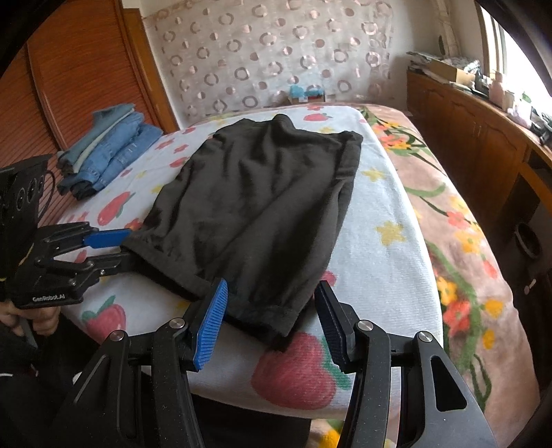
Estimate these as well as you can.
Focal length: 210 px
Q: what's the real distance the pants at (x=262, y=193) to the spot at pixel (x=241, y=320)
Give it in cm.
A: 12 cm
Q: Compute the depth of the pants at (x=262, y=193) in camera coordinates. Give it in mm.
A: 195 mm
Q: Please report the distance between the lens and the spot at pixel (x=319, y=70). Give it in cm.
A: 150 cm
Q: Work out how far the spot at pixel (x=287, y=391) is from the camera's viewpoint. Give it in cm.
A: 9 cm
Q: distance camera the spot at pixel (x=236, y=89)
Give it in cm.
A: 175 cm
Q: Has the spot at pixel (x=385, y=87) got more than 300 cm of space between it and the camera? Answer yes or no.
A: no
